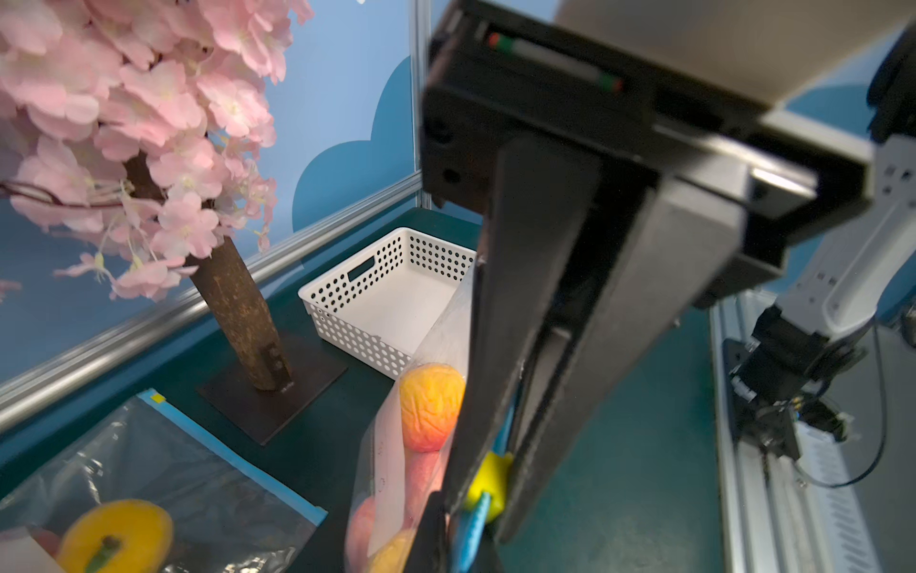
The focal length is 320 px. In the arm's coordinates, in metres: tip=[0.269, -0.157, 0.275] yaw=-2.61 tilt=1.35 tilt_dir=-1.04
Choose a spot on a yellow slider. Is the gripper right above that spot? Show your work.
Yellow slider: at (489, 478)
Spot straight below the gripper: (452, 492)
Error right in the image ≈ 0.010 m
Error up in the image ≈ -0.001 m
Image right, in the arm's axes = (cos(yaw), sin(yaw)) = (cos(-2.61), sin(-2.61)) = (-0.862, -0.507)
Image up, in the arm's axes = (-sin(yaw), cos(yaw)) = (0.507, -0.862)
Move = error right · image right + error up · image up = 0.010 · (-0.862, -0.507) + (-0.001) · (0.507, -0.862) = (-0.009, -0.004) m
Goal = tip + move = (0.269, -0.157) + (-0.009, -0.004) = (0.260, -0.161) m
Distance to move = √((-0.009)² + (-0.004)²) = 0.010 m
Lined up (within 0.02 m)? 0.010 < 0.02, so yes
